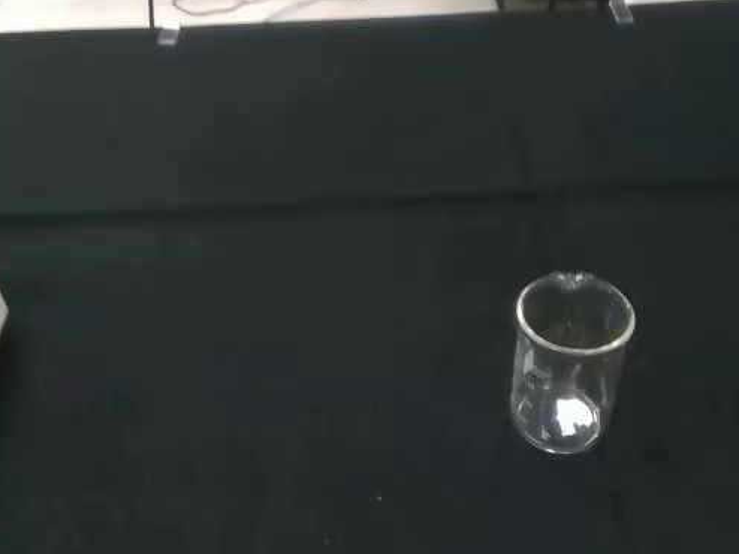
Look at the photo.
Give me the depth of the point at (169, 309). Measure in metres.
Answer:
0.675
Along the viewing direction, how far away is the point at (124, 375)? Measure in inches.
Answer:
24.8
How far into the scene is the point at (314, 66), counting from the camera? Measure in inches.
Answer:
36.5
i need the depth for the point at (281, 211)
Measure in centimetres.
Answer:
75.6
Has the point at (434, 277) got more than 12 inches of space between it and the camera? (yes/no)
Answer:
Yes
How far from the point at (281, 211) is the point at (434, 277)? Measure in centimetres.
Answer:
14.7
